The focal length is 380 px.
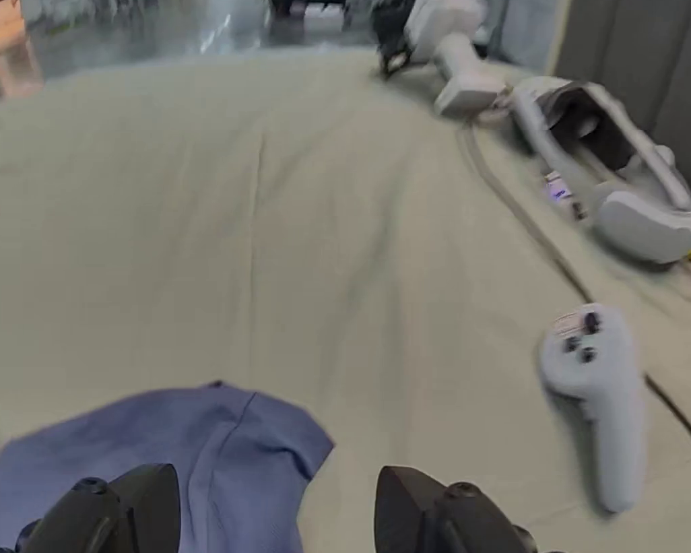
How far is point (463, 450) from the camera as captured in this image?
186mm

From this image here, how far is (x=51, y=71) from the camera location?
6.878 ft

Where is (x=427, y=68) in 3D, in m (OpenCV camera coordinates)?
(0.151, -0.356, 0.596)

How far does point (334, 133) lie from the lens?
0.394 m

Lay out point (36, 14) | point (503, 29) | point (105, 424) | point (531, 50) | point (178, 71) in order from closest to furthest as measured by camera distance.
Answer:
point (105, 424) → point (178, 71) → point (531, 50) → point (503, 29) → point (36, 14)

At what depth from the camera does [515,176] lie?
0.378 metres

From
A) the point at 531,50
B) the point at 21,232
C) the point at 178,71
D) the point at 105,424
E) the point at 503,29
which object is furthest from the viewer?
the point at 503,29

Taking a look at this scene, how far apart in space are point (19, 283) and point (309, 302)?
223mm

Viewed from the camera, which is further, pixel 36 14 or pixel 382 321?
pixel 36 14

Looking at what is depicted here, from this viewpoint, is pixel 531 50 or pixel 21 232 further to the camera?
pixel 531 50

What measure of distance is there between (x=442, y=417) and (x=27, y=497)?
225 mm

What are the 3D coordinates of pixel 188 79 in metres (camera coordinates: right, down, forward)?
(-0.225, -0.304, 0.499)

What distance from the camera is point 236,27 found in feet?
8.478

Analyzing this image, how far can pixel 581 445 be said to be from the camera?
0.629 ft

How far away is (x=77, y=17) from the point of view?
12.066ft

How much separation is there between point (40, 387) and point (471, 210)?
35.0cm

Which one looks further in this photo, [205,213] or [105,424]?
[205,213]

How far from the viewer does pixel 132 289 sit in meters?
0.228

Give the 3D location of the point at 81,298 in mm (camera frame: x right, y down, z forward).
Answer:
(-178, 13, 217)

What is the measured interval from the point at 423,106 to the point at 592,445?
0.433m

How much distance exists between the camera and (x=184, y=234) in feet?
0.878

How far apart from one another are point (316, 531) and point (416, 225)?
0.747 feet

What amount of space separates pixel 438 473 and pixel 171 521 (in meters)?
0.136
